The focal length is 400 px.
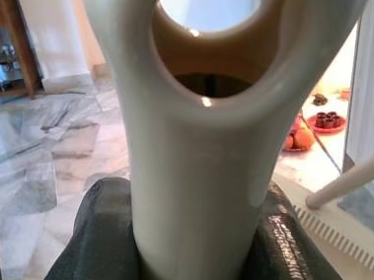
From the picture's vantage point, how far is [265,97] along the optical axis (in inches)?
2.43

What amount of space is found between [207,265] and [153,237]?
1.0 centimetres

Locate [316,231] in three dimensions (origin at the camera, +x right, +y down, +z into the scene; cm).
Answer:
(15.3, 10.9, 48.8)

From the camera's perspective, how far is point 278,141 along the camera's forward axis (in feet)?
0.205

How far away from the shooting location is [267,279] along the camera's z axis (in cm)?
6.3

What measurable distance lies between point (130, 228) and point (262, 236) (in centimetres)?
2.3

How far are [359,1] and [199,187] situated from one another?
35 mm

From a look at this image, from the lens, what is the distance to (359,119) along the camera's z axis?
1268mm

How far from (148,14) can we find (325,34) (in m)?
0.026

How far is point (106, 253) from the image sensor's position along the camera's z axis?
64 millimetres

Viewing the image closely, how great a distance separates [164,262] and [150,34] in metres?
0.036

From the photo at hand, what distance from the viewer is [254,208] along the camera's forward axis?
64mm

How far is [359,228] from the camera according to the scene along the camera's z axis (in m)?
0.475

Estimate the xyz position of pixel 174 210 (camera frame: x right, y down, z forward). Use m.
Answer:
(-0.002, 0.011, 0.060)

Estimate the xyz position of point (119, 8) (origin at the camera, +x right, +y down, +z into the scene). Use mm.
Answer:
(-9, -18, 56)

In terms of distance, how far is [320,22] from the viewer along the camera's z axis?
0.060 meters

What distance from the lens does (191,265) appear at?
65mm
